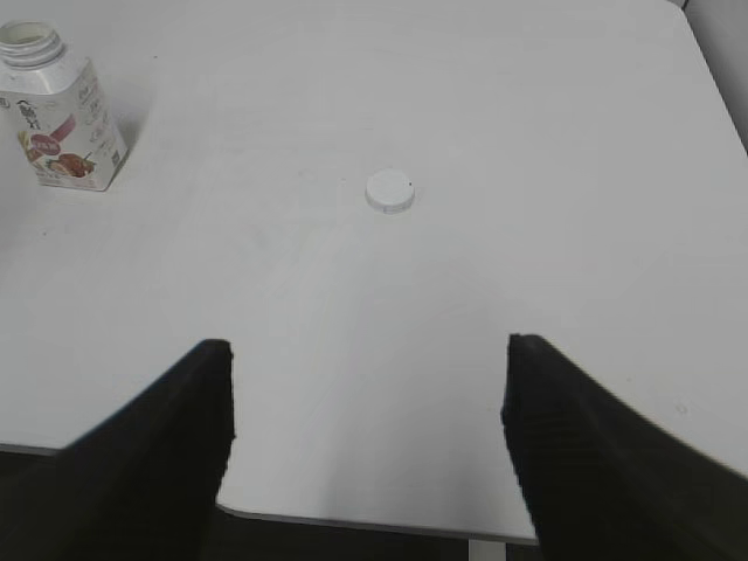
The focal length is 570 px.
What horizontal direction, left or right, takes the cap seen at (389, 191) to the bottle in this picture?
left
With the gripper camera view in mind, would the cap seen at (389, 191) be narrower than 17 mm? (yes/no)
no
